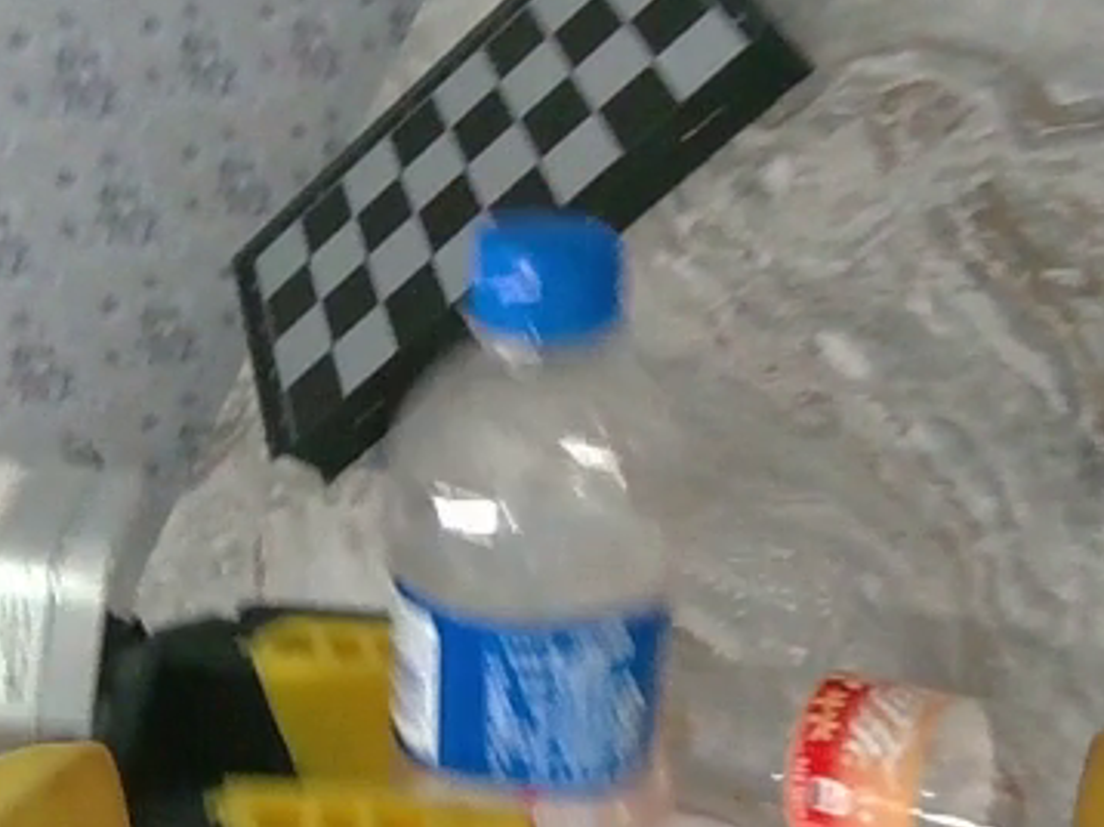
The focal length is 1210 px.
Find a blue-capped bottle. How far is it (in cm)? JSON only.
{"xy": [528, 553], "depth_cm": 23.3}
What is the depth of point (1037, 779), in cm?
40.0
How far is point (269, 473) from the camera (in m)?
0.73
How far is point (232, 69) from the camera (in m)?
0.83
